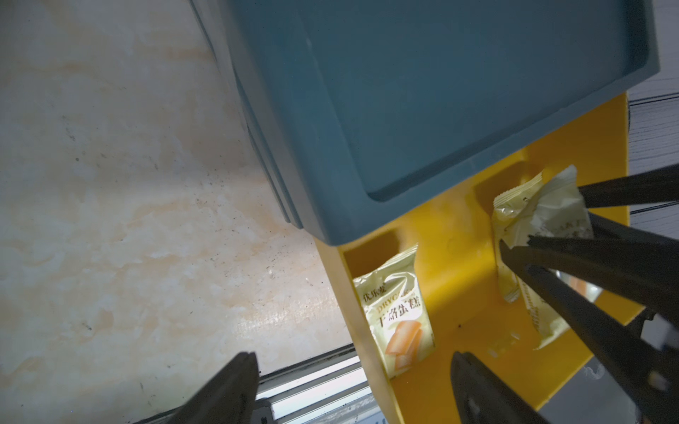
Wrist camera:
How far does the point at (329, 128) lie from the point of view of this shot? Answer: 68 mm
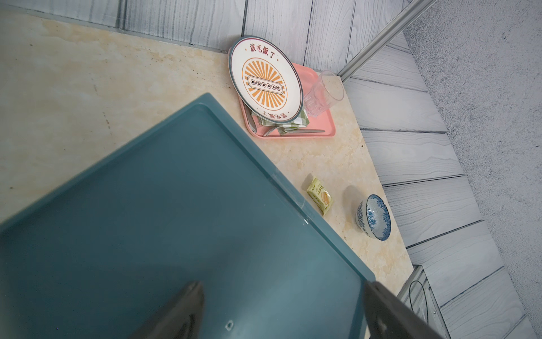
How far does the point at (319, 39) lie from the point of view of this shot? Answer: 543 mm
